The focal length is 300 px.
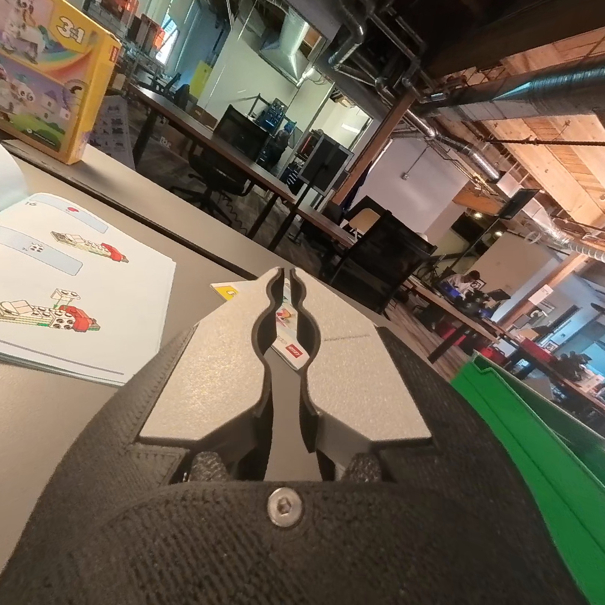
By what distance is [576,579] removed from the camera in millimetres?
181

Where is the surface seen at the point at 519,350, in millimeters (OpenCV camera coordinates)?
(2778, 616, 4062)

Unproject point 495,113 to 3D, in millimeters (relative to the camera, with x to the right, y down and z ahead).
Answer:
(2186, -2156, 3531)

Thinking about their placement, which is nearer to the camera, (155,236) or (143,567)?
(143,567)

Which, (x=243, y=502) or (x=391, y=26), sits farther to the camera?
(x=391, y=26)

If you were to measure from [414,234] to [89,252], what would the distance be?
1.935 metres

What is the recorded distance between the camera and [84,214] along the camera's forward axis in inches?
10.15

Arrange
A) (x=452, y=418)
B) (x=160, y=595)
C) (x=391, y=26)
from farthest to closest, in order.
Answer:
(x=391, y=26)
(x=452, y=418)
(x=160, y=595)

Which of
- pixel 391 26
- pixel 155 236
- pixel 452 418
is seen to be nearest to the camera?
pixel 452 418

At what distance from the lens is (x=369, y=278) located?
2.148 m

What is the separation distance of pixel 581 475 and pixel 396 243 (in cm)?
189.4

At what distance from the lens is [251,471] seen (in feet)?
0.561

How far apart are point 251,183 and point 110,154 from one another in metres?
1.236

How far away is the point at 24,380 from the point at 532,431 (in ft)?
1.061

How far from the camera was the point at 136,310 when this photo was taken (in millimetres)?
214

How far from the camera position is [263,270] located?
0.446 metres

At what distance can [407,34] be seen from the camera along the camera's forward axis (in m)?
4.074

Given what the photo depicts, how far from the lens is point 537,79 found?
2856 mm

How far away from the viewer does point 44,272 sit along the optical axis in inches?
7.32

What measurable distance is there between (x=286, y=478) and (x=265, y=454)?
0.060 ft

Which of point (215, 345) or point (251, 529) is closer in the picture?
point (251, 529)

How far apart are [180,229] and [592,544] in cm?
44.5

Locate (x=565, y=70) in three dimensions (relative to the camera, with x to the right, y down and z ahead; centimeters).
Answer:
(218.4, -194.2, 261.2)
